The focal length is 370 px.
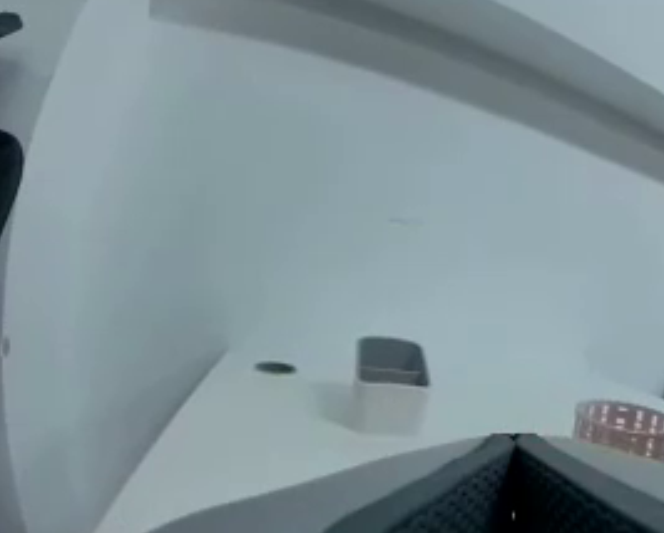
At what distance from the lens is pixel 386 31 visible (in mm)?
744

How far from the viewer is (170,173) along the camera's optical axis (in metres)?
0.736

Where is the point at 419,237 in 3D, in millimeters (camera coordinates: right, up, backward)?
(172, 58, -760)

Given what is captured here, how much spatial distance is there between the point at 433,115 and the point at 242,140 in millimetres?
389

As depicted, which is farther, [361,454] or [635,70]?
[635,70]

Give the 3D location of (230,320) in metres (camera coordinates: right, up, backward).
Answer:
(-0.190, -0.098, -0.749)

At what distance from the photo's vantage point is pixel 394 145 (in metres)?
0.753

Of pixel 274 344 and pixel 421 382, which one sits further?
pixel 274 344

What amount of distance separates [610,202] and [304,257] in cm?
77.3

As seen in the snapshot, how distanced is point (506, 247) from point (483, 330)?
0.193 meters

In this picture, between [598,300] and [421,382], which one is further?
[598,300]

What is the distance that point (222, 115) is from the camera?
0.739m

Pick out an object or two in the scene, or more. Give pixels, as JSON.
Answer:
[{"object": "pen holder", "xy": [625, 427]}]

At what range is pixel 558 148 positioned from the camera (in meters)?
0.768

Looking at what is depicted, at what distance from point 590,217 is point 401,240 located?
1.638 feet

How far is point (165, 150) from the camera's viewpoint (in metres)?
0.735

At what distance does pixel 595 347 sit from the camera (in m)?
0.787

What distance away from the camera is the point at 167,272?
0.741 metres
